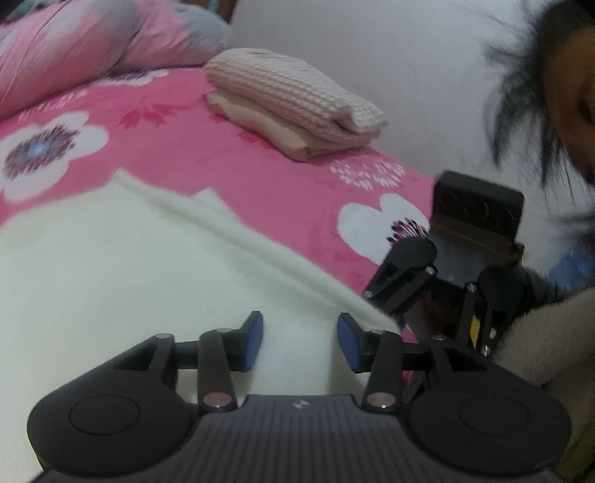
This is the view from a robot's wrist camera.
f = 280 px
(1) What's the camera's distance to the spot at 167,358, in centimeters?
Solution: Roughly 7.7 cm from the viewpoint.
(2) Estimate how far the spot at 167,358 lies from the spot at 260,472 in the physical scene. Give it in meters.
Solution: I'd say 0.052 m.
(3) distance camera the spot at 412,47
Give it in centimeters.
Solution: Somewhere near 88.1 cm.
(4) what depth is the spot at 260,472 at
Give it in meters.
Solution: Roughly 0.039 m.
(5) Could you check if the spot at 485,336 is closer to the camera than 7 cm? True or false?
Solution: false
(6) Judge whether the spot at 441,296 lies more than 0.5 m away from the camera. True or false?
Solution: false
